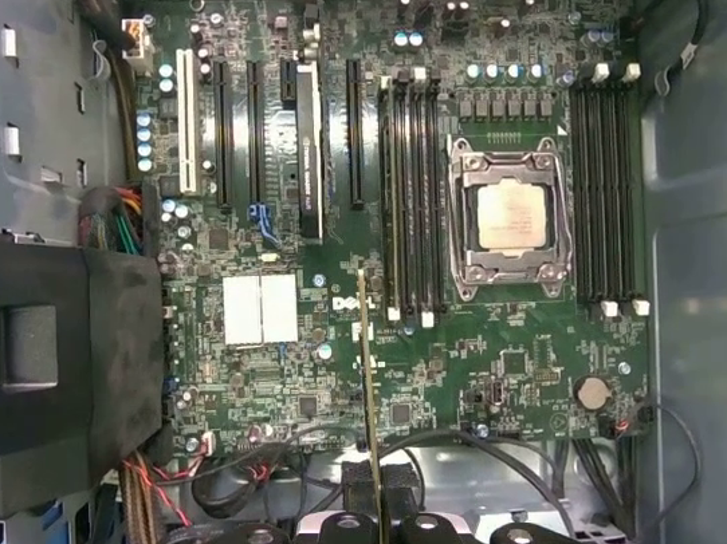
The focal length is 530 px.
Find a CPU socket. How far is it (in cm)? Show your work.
Location: (509, 229)
Edge pixels: (506, 152), (512, 283)
Apparent span = √((512 − 506)² + (283 − 152)²) = 131 px
Physical span ≈ 8.3 cm
Distance = focal length × physical span ÷ apparent span = 530 × 8.3 ÷ 131 = 33.6 cm
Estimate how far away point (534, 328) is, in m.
0.340
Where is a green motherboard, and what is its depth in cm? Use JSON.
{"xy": [517, 359], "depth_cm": 33.9}
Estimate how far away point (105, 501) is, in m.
0.269
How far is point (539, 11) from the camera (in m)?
0.341
